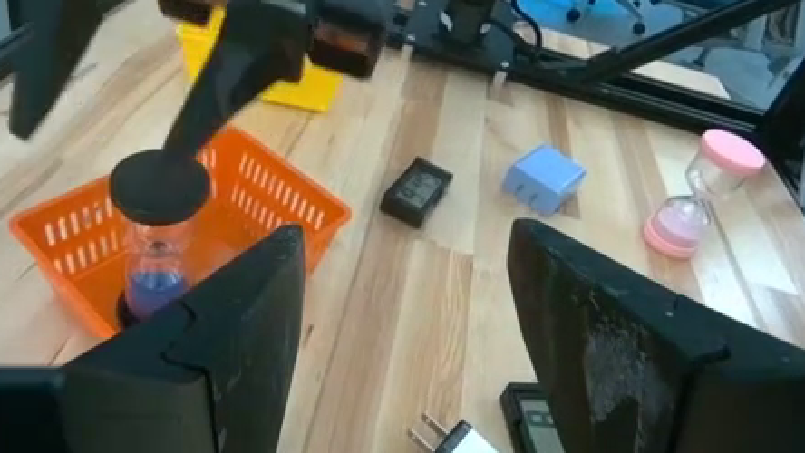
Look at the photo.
### For the black timer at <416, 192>, the stationary target, which direction must the blue block at <544, 176> be moved horizontally in the image?
A. left B. right
A. left

### Where is the blue block at <544, 176> relative to the orange basket at <267, 196> in the image, left or right?
A. left B. right
B. right

### Does the width of the blue block at <544, 176> fall short of 2 cm?
A. Yes B. No
B. No

### Does the black timer span less than 2 cm in width?
A. No B. Yes
A. No

